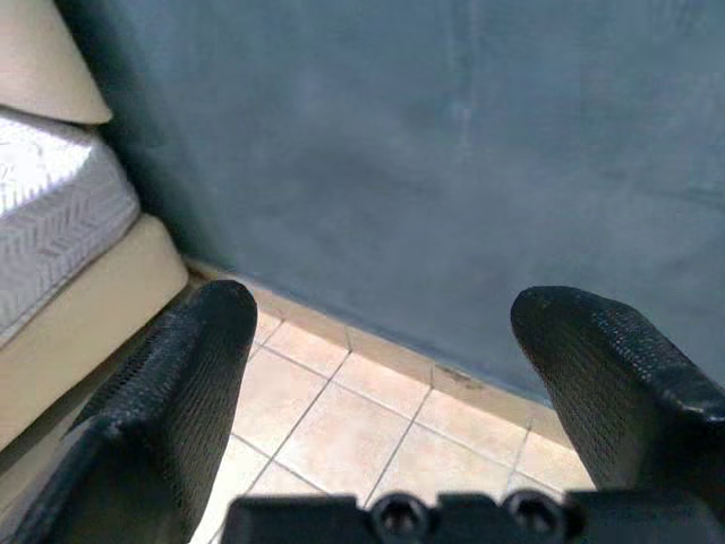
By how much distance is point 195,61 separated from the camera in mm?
644

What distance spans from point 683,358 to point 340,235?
669 mm

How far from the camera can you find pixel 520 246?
549 mm

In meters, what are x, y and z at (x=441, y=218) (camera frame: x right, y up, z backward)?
(0.100, 0.062, -0.585)

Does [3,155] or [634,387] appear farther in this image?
[3,155]

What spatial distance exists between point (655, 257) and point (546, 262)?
0.111m

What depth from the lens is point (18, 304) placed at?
0.721 meters

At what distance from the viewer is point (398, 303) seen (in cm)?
77.1

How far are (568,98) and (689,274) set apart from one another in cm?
22.3

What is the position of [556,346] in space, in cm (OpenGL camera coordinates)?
(3.6, -1.5, -8.5)

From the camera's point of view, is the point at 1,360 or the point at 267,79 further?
the point at 1,360

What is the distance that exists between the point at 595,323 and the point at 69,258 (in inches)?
34.49

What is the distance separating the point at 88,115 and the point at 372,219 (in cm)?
50.3

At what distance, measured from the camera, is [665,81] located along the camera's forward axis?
1.206ft

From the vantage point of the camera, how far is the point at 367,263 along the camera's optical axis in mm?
740

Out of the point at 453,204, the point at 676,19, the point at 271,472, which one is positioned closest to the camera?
the point at 676,19

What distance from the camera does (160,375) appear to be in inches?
2.46

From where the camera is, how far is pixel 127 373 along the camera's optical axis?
0.063 metres

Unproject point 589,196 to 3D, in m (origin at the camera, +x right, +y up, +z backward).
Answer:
(0.230, 0.071, -0.463)

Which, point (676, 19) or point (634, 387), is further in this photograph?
point (676, 19)

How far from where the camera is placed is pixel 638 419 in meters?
0.064

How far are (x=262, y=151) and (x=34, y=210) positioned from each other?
369 millimetres

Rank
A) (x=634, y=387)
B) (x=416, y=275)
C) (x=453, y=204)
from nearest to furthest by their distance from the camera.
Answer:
(x=634, y=387), (x=453, y=204), (x=416, y=275)
